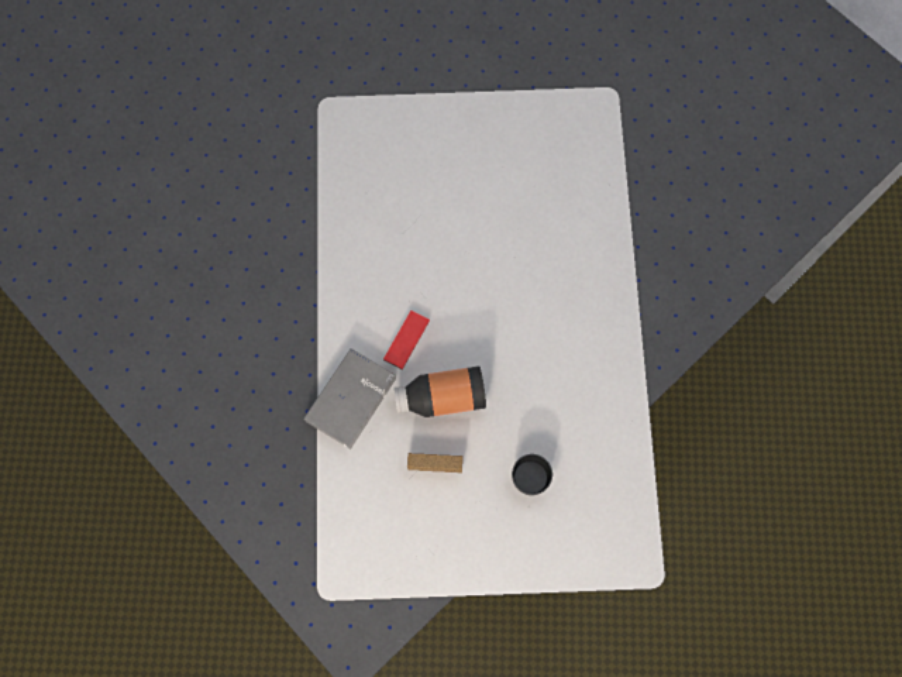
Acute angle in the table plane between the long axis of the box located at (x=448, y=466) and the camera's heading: 86°
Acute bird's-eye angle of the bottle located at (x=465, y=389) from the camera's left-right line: 9°
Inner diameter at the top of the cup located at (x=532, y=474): 4 cm
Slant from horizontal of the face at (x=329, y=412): 0°
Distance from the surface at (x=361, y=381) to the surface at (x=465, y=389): 13 cm
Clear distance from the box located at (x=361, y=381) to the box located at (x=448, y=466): 6 cm
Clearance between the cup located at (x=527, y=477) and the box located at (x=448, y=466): 6 cm
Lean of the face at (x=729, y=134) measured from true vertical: 90°
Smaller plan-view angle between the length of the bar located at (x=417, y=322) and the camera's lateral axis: 62°
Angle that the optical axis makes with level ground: 74°
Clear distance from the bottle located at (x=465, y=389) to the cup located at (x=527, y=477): 7 cm
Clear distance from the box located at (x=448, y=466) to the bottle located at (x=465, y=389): 4 cm
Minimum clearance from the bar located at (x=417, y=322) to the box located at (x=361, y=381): 1 cm
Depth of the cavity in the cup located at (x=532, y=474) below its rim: 3 cm
